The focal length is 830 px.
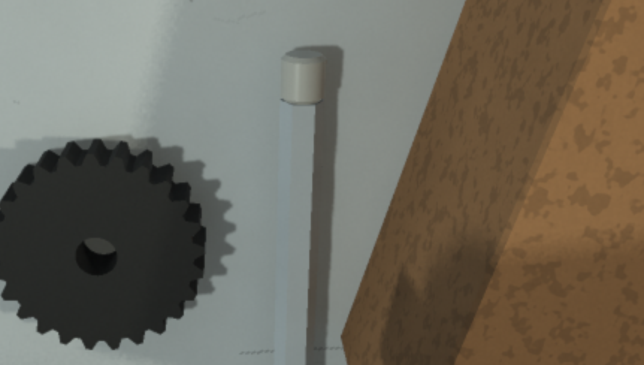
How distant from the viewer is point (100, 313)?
0.630ft

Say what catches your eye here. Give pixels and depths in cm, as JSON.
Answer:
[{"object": "gear", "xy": [87, 277], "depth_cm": 18.8}]

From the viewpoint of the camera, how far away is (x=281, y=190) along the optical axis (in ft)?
0.624

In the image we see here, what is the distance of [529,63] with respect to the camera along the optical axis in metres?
0.144

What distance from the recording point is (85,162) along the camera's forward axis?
17.8 cm

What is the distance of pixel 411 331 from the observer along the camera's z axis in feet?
0.545
